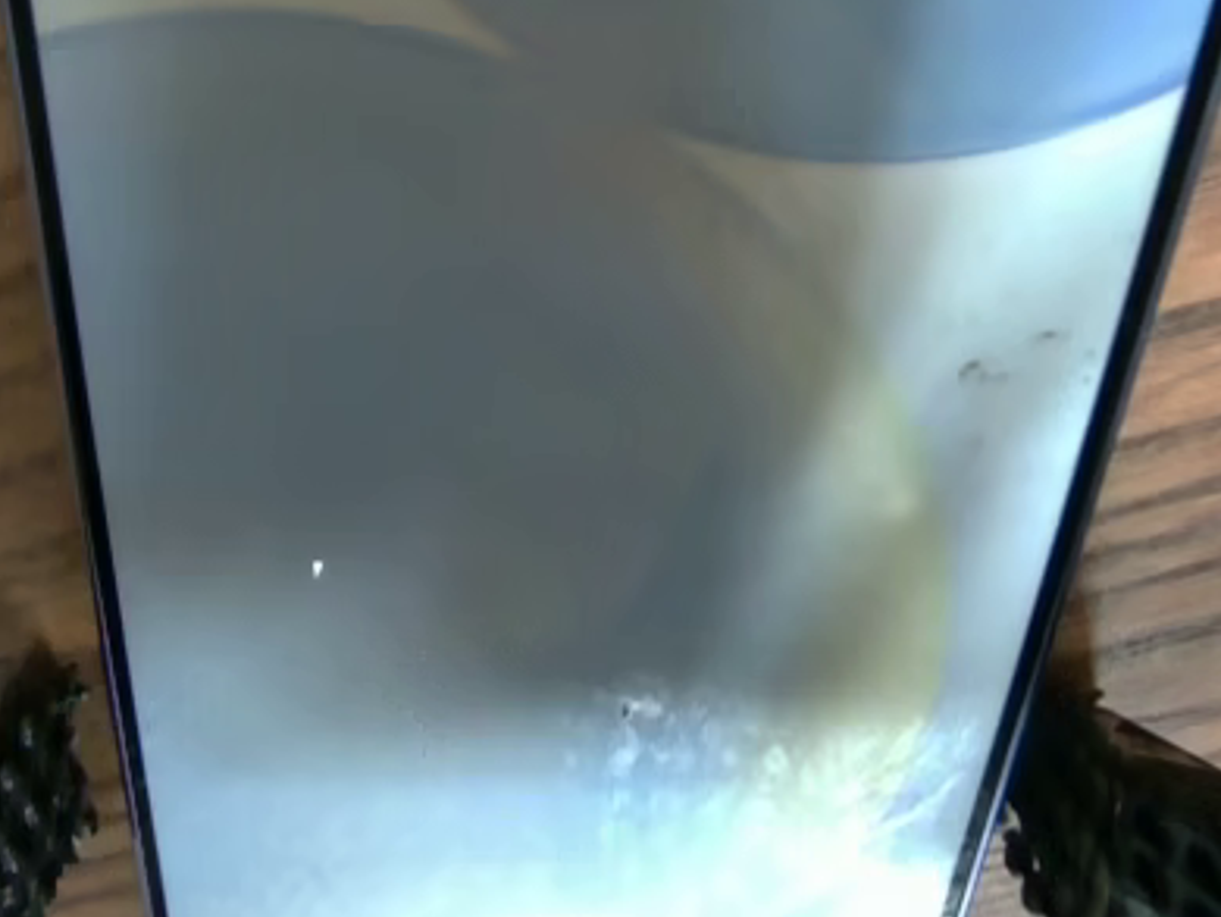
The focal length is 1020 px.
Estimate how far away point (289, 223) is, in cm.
6.9
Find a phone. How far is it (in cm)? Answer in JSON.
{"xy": [615, 151], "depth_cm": 6.7}
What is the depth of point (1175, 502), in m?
0.084
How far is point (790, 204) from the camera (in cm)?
6.8
